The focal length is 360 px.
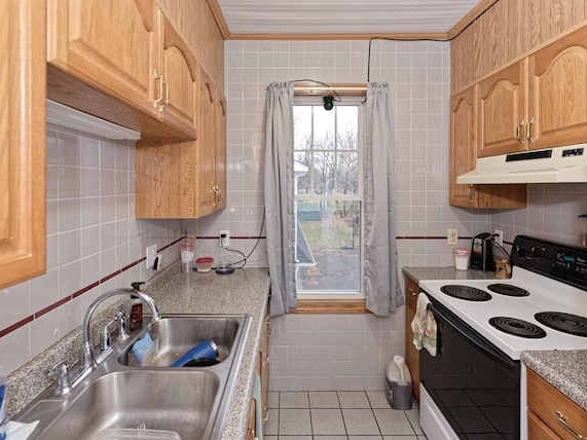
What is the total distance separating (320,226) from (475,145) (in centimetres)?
117

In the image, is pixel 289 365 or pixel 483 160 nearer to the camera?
pixel 483 160

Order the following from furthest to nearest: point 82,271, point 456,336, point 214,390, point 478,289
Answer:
1. point 478,289
2. point 456,336
3. point 82,271
4. point 214,390

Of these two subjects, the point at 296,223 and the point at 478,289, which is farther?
the point at 296,223

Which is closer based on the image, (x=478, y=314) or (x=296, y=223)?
(x=478, y=314)

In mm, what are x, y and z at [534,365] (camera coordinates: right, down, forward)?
(832, 503, 1208)

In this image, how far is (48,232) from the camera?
119 centimetres

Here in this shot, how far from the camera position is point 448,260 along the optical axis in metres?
2.58

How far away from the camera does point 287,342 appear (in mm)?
2576

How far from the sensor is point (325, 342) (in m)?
2.57

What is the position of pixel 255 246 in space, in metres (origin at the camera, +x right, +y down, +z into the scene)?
(-0.27, 0.19, 2.59)

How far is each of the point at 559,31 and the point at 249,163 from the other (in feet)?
6.11

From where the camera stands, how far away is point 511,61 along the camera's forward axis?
1.85m

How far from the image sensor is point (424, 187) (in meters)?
2.56

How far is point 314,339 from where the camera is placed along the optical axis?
8.43 feet

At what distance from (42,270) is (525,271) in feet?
7.61

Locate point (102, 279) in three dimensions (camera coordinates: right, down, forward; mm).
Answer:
(-808, 250, 1529)

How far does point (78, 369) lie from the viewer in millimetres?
1181

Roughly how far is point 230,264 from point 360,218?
101 cm

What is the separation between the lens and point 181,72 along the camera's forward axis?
1514 mm

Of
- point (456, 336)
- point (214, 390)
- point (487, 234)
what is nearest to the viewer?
point (214, 390)

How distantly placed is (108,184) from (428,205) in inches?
80.4

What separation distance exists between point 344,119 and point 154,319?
6.45 ft
